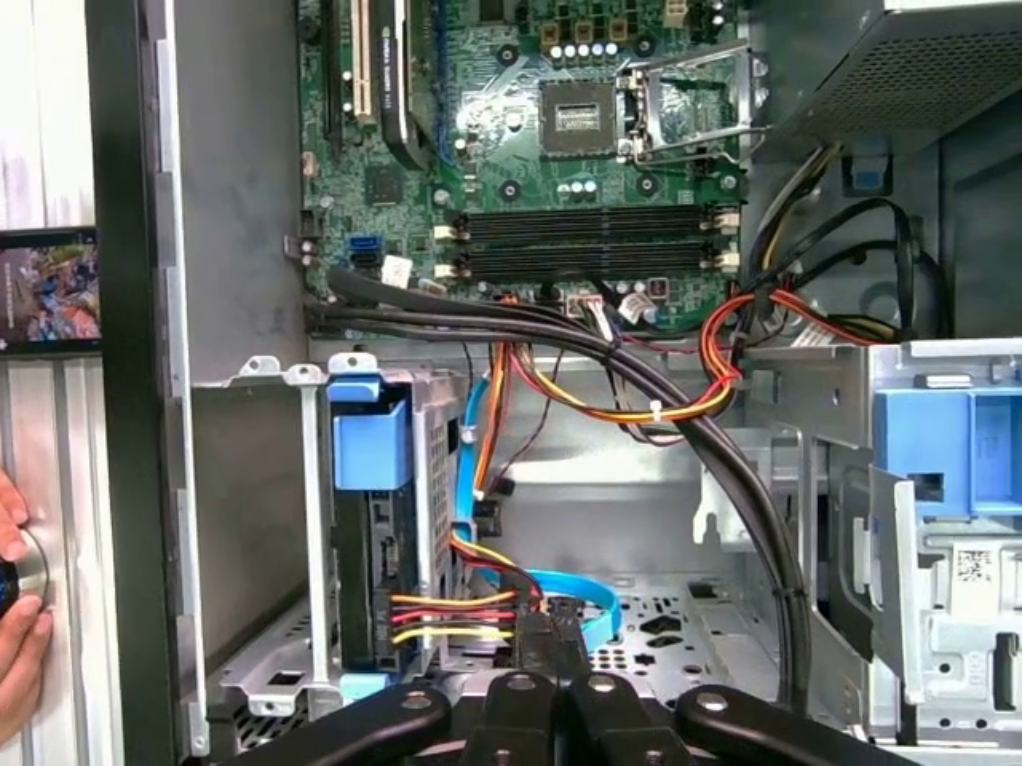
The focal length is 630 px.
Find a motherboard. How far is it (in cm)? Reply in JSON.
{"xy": [530, 150], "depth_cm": 35.0}
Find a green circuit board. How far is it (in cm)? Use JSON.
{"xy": [495, 80], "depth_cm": 35.0}
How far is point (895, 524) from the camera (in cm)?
16.8
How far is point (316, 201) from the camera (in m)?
0.36
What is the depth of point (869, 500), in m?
0.20
